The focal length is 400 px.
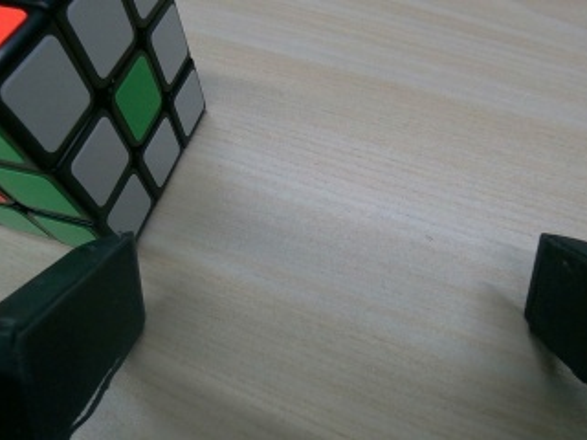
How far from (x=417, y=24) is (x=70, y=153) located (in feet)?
0.427

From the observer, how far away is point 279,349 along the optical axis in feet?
0.305

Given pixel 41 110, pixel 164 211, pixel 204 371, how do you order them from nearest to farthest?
pixel 41 110 < pixel 204 371 < pixel 164 211

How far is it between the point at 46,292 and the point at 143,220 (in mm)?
48

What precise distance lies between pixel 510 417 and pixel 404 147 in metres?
0.075

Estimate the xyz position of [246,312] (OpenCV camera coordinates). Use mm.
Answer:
(-11, 23, 97)

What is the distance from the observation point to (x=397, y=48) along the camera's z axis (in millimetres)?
142

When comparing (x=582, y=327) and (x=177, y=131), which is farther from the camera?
(x=177, y=131)

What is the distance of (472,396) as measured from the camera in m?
0.088

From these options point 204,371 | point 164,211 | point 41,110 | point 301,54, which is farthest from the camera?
point 301,54

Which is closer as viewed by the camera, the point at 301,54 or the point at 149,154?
the point at 149,154

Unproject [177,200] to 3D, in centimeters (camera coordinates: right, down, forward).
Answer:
(-3.3, -0.5, 11.3)

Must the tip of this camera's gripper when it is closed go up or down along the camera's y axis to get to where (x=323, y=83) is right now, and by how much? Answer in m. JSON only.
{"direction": "up", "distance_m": 0.052}

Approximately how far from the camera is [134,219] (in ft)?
0.328

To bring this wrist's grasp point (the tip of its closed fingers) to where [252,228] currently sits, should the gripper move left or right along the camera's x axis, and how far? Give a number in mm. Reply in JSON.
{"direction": "left", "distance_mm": 21}

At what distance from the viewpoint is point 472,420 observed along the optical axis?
85 millimetres

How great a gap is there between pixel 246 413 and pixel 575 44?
0.537 ft

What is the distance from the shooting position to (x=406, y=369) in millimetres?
91

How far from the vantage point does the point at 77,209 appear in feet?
0.269

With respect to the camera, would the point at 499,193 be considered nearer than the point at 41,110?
No

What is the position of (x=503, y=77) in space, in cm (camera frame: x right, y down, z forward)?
(7.2, -4.9, 13.4)

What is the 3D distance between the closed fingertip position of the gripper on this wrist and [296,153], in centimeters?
2.9

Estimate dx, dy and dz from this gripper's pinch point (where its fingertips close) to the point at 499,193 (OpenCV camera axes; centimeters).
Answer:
(4.9, -1.4, 0.0)

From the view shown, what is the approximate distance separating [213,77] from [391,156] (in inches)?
2.59

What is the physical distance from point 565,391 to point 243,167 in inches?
3.85

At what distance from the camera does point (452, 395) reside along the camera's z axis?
88 millimetres

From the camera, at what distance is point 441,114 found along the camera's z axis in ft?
0.416
